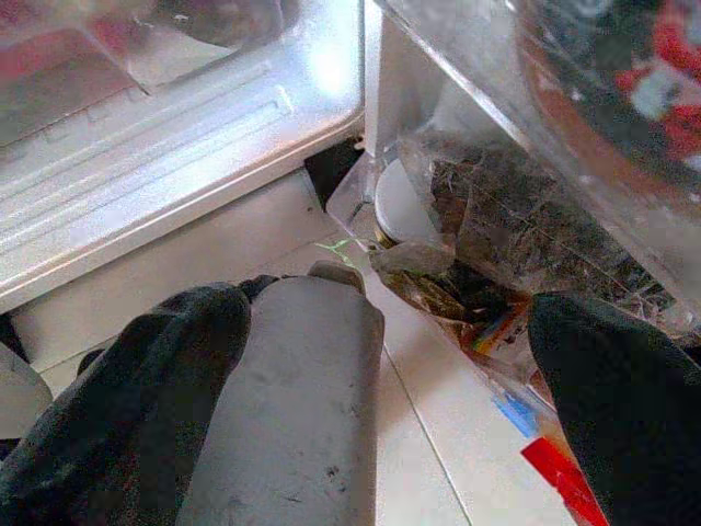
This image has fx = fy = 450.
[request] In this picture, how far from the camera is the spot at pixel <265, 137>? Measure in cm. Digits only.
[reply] 46.1
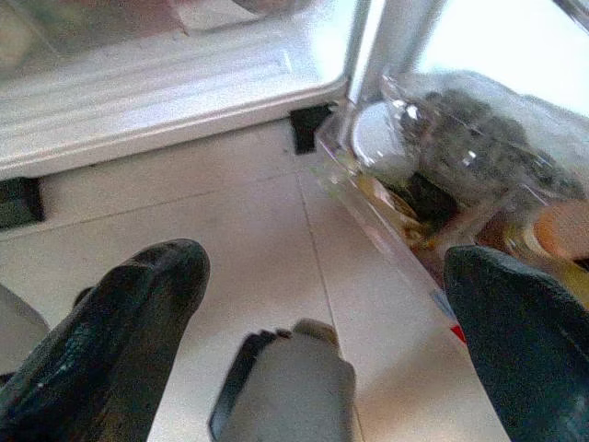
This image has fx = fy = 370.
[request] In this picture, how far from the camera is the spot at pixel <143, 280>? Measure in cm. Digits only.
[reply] 7.0
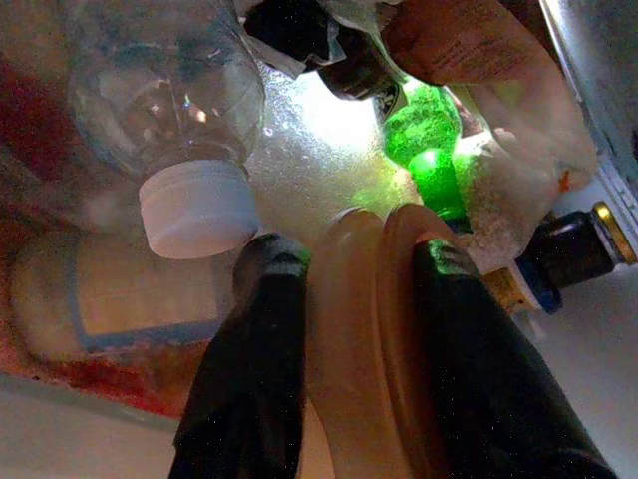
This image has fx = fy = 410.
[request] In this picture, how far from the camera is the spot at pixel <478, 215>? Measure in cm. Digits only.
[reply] 29.9
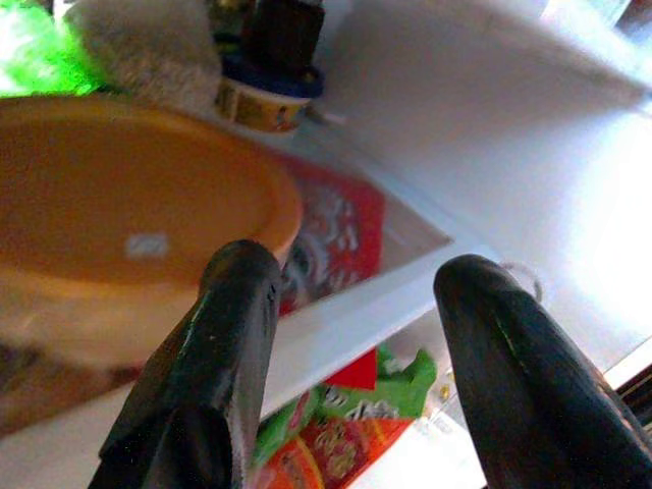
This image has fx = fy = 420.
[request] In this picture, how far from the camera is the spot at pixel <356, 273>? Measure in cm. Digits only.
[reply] 25.9
